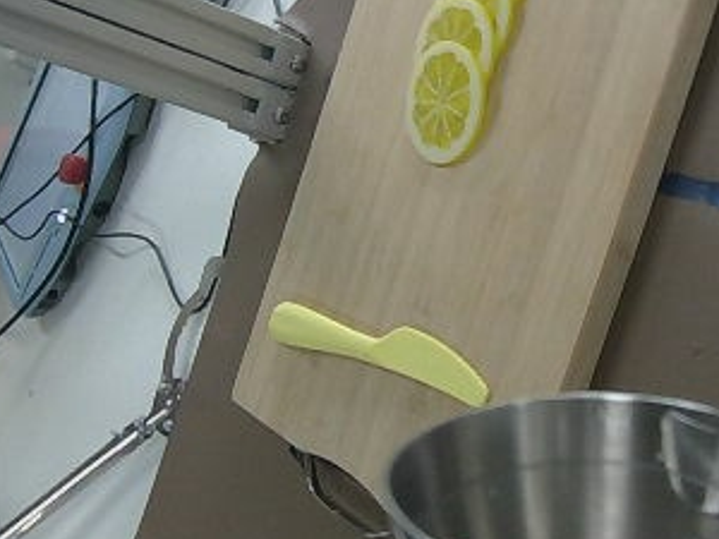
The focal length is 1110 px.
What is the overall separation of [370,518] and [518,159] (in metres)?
0.19

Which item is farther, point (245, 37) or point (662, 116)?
point (245, 37)

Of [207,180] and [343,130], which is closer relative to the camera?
[343,130]

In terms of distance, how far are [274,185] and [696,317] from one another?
12.62 inches

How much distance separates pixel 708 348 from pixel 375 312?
190mm

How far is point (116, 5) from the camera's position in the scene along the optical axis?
2.018 feet

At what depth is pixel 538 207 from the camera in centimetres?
48.9

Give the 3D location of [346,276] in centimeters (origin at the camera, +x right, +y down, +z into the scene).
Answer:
(-0.6, 0.4, 58.8)

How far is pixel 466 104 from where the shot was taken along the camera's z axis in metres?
0.53

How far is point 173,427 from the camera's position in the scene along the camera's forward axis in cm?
72.6

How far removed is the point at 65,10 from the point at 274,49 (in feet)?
0.40

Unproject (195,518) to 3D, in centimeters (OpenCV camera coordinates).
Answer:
(-9.7, 14.9, 68.6)

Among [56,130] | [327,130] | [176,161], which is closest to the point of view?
[327,130]

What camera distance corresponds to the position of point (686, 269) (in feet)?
1.44

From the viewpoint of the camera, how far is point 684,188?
44.8cm

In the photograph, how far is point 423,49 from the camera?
1.844 feet

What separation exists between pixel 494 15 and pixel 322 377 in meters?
0.20

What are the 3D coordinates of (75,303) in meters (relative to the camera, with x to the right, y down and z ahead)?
(-0.273, 0.033, 1.130)

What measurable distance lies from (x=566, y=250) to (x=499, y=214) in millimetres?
47

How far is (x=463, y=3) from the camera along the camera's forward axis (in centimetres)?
53.9

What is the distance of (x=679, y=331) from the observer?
1.426 feet

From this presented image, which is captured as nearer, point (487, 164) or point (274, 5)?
point (487, 164)

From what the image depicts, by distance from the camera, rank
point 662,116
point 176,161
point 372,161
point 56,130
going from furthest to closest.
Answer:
point 56,130 → point 176,161 → point 372,161 → point 662,116
